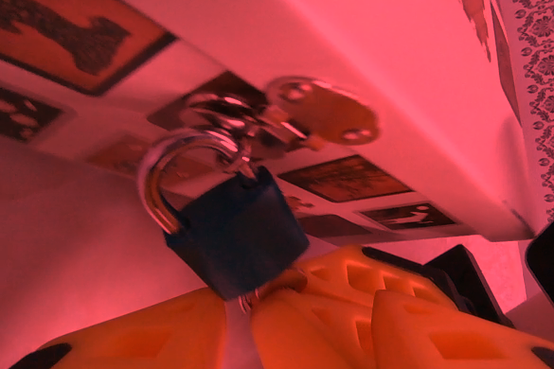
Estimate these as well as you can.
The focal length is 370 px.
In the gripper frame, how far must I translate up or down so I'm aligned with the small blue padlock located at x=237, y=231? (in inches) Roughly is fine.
1 inch up
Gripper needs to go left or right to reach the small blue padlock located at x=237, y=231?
left
